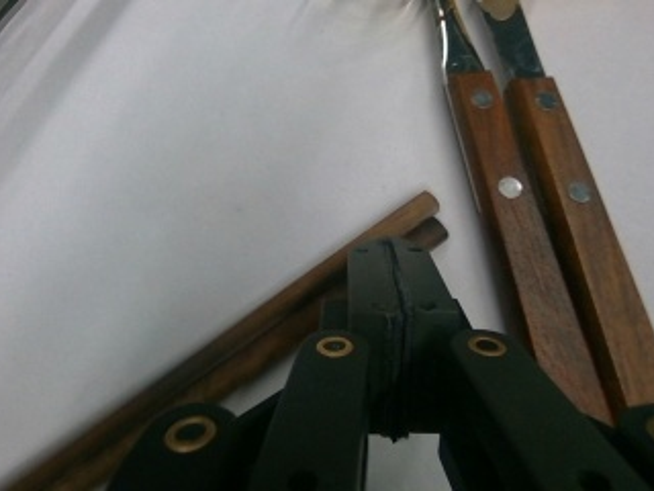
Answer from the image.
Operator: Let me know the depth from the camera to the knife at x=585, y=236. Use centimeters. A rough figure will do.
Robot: Approximately 11cm.
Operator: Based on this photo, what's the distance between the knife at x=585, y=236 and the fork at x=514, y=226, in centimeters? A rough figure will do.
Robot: Looks like 2cm.
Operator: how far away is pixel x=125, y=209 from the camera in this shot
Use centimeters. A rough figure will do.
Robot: Roughly 12cm from the viewpoint.
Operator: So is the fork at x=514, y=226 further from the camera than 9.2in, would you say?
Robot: No
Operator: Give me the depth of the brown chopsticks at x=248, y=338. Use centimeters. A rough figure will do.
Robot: 11cm.
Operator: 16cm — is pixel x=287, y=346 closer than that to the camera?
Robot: Yes
